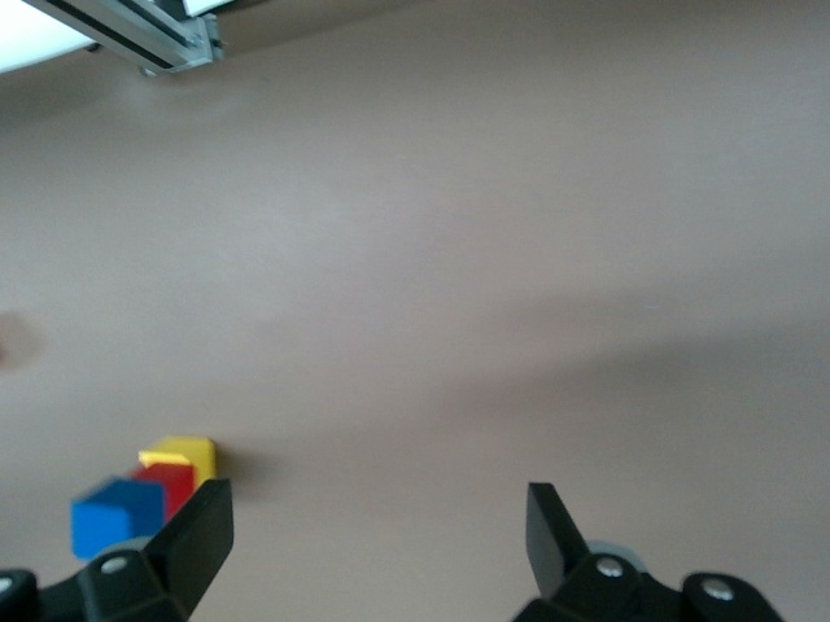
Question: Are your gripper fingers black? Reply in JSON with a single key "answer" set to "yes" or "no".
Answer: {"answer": "yes"}

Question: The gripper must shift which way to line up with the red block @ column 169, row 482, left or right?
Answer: Left

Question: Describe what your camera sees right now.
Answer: Several colored blocks sit close together on a plain, pale surface beside one of two black gripper fingers, with a metal frame piece in the top corner.

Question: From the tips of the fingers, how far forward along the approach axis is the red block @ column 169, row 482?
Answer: 28.7 cm

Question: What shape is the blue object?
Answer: The blue object is shaped like a cube.

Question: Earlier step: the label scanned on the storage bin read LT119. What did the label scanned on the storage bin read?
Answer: The storage bin's label read LT119.

